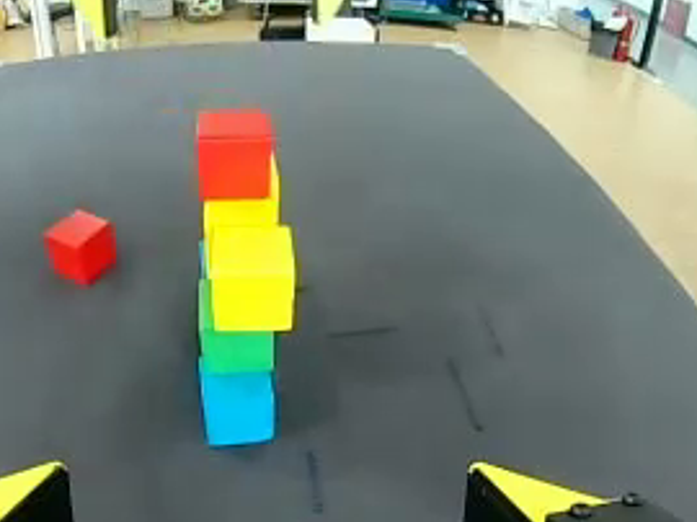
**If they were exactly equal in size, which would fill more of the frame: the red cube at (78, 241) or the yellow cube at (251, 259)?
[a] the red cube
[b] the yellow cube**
b

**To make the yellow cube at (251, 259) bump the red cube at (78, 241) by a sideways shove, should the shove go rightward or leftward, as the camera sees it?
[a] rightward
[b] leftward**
b

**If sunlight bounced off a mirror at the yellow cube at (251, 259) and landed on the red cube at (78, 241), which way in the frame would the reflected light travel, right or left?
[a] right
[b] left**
b

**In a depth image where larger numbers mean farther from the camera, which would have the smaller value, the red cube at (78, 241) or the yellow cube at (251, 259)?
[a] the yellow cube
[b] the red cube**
a

